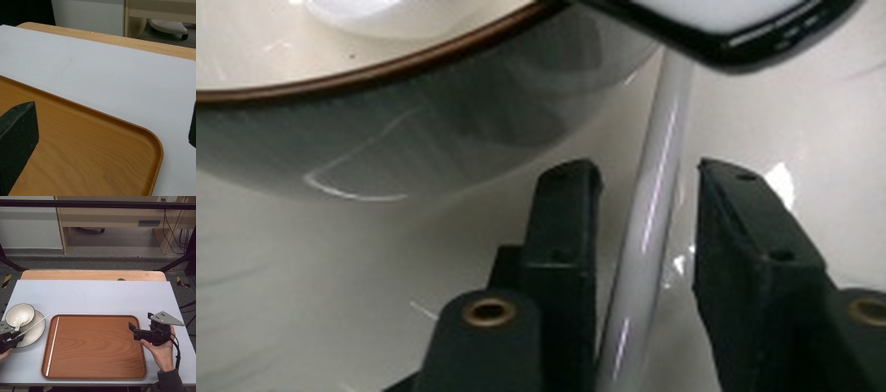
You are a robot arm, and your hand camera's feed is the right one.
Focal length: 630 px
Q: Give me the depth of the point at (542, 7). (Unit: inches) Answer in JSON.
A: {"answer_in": 2.6}
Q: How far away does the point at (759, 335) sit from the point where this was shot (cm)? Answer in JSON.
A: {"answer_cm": 7.1}
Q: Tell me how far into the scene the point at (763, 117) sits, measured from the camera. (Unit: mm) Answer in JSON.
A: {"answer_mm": 130}
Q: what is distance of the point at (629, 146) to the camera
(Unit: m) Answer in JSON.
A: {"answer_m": 0.133}
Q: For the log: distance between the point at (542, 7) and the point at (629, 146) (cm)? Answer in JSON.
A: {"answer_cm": 7.1}
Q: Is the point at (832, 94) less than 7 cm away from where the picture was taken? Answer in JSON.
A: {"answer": false}
